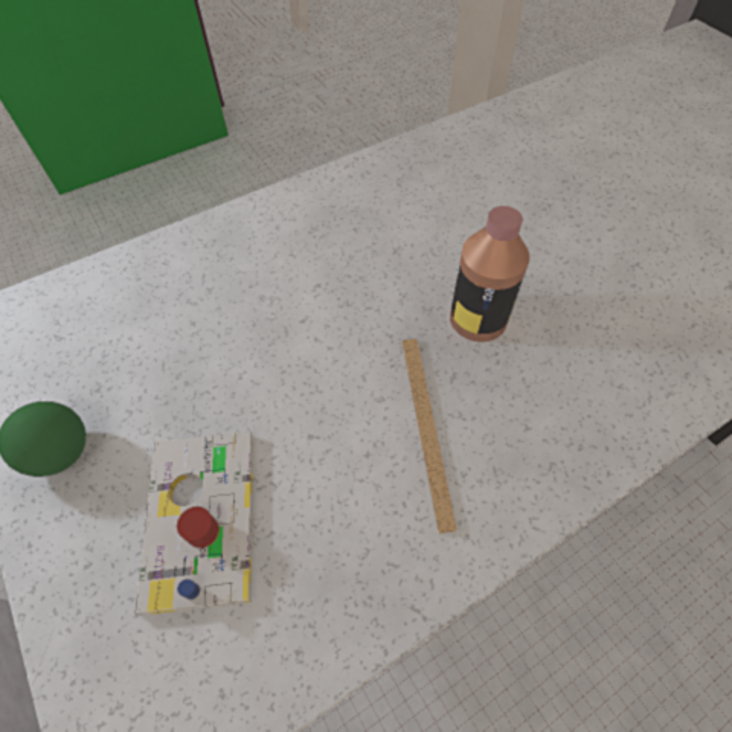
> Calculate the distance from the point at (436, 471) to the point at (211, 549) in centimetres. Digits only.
20.4
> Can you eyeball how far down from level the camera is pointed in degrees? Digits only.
58
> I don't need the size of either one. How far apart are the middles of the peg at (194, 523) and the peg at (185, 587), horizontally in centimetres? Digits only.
4.7
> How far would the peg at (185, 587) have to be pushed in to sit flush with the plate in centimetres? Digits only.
1.7
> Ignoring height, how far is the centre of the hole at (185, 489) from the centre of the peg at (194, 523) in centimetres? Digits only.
4.2
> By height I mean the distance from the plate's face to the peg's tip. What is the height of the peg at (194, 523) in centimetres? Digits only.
2.5
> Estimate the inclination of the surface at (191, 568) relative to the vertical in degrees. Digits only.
90
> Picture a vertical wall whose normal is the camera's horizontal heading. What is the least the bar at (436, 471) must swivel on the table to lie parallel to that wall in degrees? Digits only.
83
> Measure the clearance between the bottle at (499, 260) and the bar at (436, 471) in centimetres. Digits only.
4.4
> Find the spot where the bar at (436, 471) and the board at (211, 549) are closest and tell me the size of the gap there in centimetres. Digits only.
15.8
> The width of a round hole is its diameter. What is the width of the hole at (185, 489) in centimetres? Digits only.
3.0
